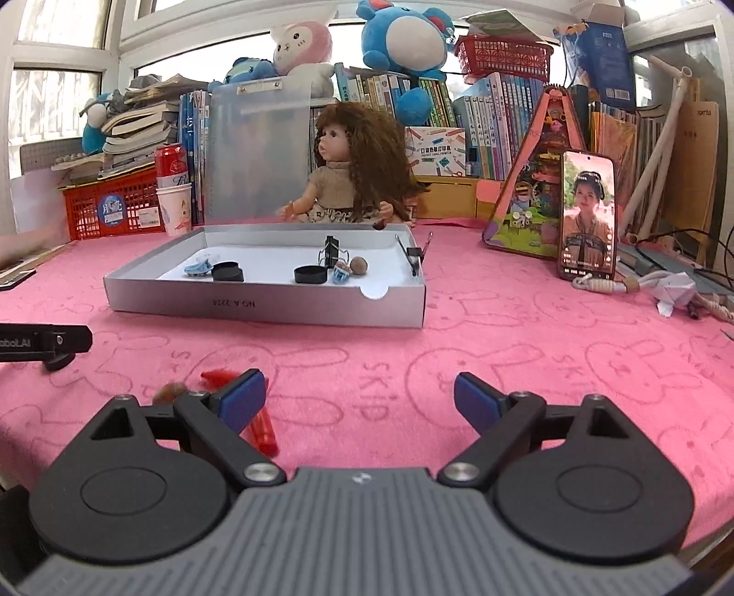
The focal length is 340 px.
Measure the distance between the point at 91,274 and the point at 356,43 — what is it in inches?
29.90

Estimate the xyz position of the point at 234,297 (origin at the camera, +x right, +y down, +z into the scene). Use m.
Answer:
(-0.102, 0.005, 0.258)

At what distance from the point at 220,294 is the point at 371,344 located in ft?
0.414

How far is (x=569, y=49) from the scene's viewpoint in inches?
20.75

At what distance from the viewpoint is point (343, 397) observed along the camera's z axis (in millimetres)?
189

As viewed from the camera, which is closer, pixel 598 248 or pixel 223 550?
pixel 223 550

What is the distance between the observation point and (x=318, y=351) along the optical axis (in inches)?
9.18

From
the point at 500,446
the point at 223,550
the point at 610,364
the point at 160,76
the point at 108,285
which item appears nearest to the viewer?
the point at 223,550

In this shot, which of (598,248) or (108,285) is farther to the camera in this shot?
(598,248)

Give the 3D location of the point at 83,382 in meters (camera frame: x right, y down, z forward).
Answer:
(-0.199, 0.065, 0.177)

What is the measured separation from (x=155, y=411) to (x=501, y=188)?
51.7 centimetres

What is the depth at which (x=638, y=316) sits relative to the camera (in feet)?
0.873

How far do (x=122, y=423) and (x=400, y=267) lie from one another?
0.336 meters

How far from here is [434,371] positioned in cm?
21.0

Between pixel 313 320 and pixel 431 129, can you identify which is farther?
pixel 431 129

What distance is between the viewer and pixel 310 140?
616mm

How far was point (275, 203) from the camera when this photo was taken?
0.653 metres

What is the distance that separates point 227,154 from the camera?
0.635m

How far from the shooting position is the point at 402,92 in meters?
0.627

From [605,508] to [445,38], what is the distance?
89.9 cm

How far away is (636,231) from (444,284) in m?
0.527

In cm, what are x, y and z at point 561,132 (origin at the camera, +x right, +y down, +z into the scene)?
(27.1, -21.7, 37.2)

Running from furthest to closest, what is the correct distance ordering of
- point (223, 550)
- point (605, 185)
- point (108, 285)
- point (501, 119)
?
point (501, 119), point (605, 185), point (108, 285), point (223, 550)
